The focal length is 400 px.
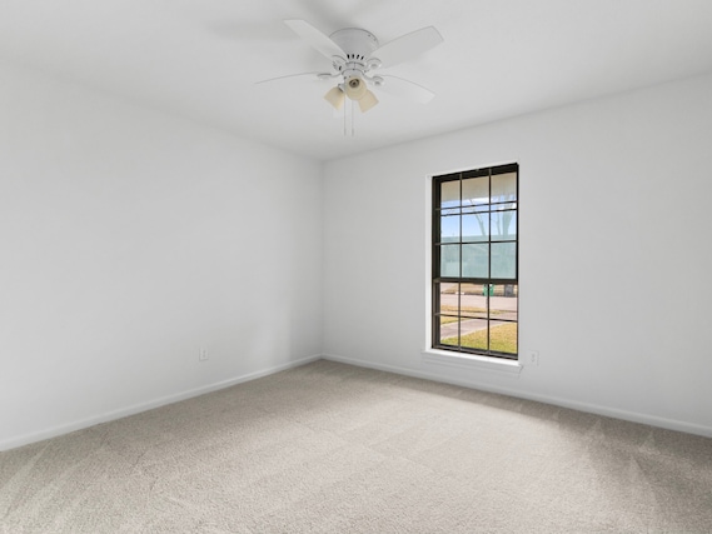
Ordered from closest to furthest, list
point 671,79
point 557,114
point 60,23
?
point 60,23 < point 671,79 < point 557,114

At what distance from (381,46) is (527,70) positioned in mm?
1149

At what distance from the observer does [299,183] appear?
4857 mm

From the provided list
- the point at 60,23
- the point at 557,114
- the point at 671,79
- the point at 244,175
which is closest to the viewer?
the point at 60,23

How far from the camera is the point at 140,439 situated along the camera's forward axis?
2.86 meters

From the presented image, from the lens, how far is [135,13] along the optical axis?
7.31 ft

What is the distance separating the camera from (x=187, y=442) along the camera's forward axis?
111 inches

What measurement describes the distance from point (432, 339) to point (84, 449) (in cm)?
310

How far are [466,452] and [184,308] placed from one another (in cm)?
269

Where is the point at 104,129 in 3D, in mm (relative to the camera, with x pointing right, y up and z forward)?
(-1960, 1074, 3208)

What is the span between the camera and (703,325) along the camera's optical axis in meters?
2.74

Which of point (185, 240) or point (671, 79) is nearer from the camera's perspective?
point (671, 79)

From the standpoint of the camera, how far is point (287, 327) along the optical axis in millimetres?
4696

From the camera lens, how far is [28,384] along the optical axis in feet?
9.28

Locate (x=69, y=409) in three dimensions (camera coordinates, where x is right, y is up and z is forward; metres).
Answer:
(-2.09, -1.05, 3.02)

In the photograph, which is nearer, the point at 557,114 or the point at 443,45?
the point at 443,45

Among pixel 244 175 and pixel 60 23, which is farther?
pixel 244 175

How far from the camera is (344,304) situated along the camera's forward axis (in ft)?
16.2

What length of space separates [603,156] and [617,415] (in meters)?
2.05

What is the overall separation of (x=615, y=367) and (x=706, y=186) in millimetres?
1461

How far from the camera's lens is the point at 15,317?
2.77 meters

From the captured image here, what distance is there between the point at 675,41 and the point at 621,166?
0.91 m

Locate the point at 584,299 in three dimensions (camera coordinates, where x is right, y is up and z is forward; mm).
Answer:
(1890, -269, 3239)
